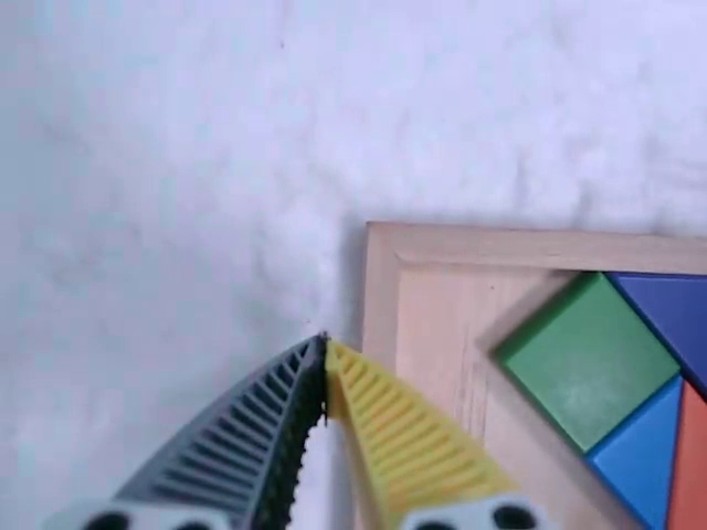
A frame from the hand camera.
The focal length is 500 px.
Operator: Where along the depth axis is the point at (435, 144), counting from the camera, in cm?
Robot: It's 12.2 cm away.
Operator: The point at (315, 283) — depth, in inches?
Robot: About 4.9 in from the camera.
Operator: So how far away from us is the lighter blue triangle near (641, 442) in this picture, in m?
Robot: About 0.120 m from the camera.
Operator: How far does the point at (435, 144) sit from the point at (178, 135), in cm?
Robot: About 6.1 cm.
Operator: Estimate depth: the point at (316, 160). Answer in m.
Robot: Around 0.121 m.
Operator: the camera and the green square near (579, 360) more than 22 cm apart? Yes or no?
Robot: No.
